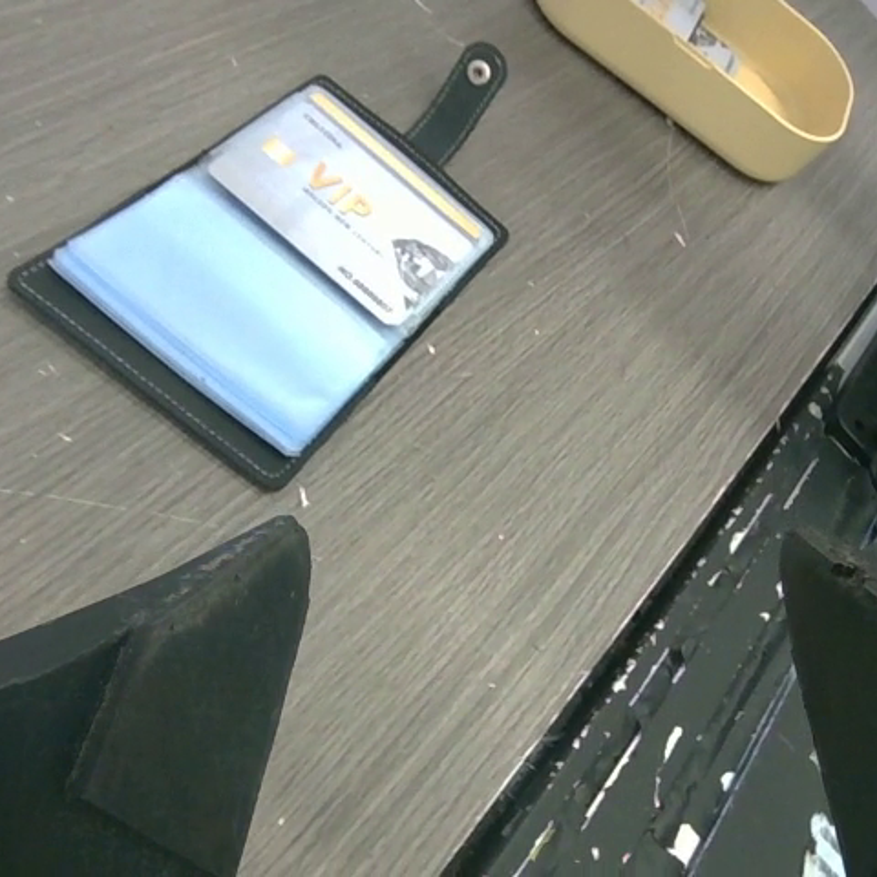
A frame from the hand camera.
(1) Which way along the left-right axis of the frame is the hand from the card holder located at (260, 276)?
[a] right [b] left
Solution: a
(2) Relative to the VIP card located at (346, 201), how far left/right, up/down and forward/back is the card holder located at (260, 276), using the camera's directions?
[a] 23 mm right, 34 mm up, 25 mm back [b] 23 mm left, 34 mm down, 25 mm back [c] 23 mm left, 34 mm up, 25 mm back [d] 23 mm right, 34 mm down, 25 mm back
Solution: b
